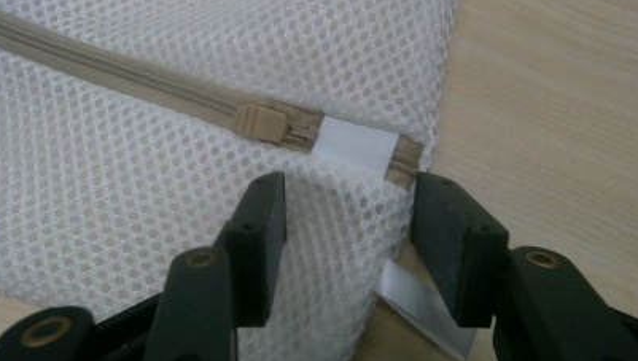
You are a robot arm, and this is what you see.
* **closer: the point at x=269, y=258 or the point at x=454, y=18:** The point at x=269, y=258.
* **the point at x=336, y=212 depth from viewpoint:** 92 millimetres.
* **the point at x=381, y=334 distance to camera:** 111 millimetres.
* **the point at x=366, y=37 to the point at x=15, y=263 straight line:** 115 millimetres.
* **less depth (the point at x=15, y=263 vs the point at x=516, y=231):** The point at x=15, y=263.
